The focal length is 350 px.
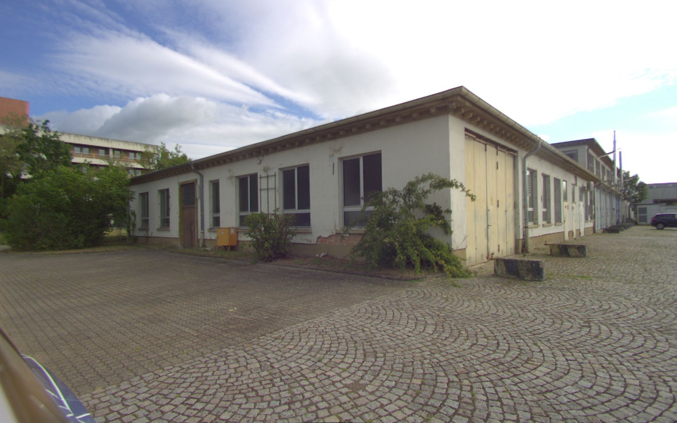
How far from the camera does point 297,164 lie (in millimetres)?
12251

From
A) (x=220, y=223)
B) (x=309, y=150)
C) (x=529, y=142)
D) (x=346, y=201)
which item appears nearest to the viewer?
(x=346, y=201)

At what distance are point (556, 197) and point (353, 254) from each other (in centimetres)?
1283

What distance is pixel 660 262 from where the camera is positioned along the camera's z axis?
10185 mm

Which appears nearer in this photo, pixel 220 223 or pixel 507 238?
pixel 507 238

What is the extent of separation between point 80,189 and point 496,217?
19.3m

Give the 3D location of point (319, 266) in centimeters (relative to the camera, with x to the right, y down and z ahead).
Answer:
(-36, 150, 963)

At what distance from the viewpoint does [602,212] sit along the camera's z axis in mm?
35538

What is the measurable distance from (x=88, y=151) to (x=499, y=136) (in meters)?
73.3

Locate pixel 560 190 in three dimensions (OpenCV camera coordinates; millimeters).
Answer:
(11887, -1032, 18385)

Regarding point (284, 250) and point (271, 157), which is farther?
point (271, 157)

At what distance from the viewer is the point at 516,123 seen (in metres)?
10.5

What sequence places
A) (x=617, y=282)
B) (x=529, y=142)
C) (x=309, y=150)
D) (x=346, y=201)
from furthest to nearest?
1. (x=529, y=142)
2. (x=309, y=150)
3. (x=346, y=201)
4. (x=617, y=282)

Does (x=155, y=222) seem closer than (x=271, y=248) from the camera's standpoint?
No

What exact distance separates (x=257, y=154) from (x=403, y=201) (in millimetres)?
6718

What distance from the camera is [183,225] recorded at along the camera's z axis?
18.5 m

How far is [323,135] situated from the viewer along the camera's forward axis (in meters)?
11.3

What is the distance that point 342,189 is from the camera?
36.2 ft

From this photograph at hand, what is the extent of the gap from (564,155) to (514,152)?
18.7 feet

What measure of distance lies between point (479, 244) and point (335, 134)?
17.5ft

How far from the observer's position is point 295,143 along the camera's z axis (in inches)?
483

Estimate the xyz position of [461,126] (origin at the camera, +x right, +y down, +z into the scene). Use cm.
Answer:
(329, -211, 904)

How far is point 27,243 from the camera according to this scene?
17864 millimetres
